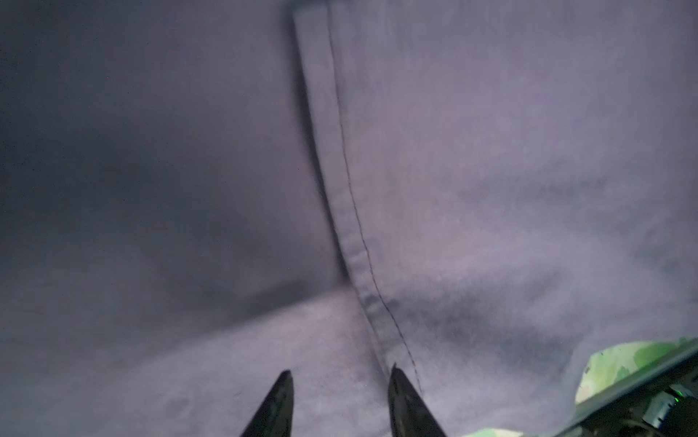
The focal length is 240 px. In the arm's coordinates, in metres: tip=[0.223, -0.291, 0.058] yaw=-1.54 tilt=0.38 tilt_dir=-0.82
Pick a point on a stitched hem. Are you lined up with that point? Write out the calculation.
Stitched hem: pixel (340, 151)
Going straight down, the gripper lands at: (316, 312)
Error right in the picture ≈ 0.010 m
Error up in the picture ≈ 0.079 m
Picture right, in the arm's axes = (cos(yaw), sin(yaw)) = (cos(-1.54), sin(-1.54)) = (0.031, -1.000)
Picture up, in the arm's axes = (-sin(yaw), cos(yaw)) = (1.000, 0.031)
Move = error right × picture right + error up × picture up = 0.010 × (0.031, -1.000) + 0.079 × (1.000, 0.031) = (0.079, -0.008) m
New position = tip + move = (0.223, -0.291) + (0.079, -0.008) = (0.302, -0.299) m
Distance to move = √(0.079² + (-0.008)²) = 0.079 m
Lined up (within 0.02 m)? 0.079 ≥ 0.02, so no
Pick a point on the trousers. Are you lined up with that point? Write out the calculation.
Trousers: pixel (491, 151)
Going straight down, the gripper lands at: (316, 312)
Error right in the picture ≈ 0.082 m
Error up in the picture ≈ 0.079 m
Picture right, in the arm's axes = (cos(yaw), sin(yaw)) = (cos(-1.54), sin(-1.54)) = (0.031, -1.000)
Picture up, in the arm's axes = (-sin(yaw), cos(yaw)) = (1.000, 0.031)
Move = error right × picture right + error up × picture up = 0.082 × (0.031, -1.000) + 0.079 × (1.000, 0.031) = (0.082, -0.080) m
New position = tip + move = (0.223, -0.291) + (0.082, -0.080) = (0.305, -0.371) m
Distance to move = √(0.082² + (-0.080)²) = 0.115 m
Lined up (within 0.02 m)? 0.115 ≥ 0.02, so no
